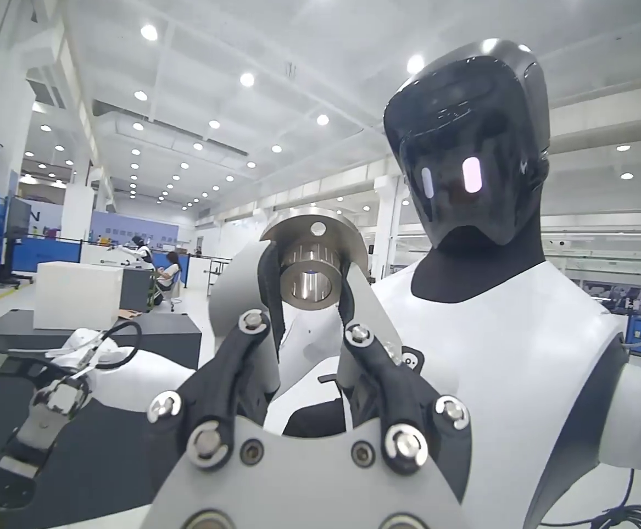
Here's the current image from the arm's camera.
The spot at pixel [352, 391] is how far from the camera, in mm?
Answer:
About 95 mm.
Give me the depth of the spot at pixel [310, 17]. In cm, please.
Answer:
Looks like 332.1 cm.
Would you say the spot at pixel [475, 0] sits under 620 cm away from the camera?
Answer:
yes
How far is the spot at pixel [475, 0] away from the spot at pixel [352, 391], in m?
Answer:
About 4.462 m.
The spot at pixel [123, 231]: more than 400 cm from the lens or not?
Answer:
yes
